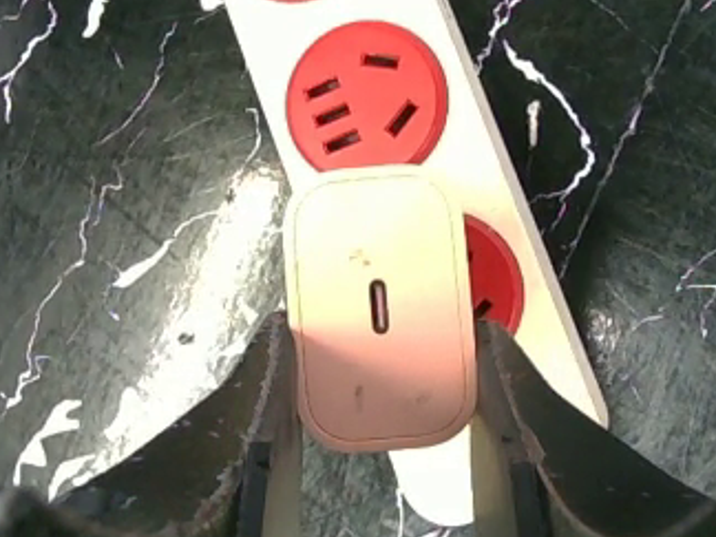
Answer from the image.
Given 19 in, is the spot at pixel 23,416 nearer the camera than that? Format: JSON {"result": true}
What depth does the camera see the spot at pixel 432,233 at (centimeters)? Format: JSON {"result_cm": 13.0}
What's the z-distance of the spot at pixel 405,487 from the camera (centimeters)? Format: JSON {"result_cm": 21.1}
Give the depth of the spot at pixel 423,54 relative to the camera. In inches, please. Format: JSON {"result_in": 7.3}
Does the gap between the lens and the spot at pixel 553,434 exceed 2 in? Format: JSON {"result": true}
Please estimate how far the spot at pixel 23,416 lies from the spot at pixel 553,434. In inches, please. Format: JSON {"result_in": 7.2}
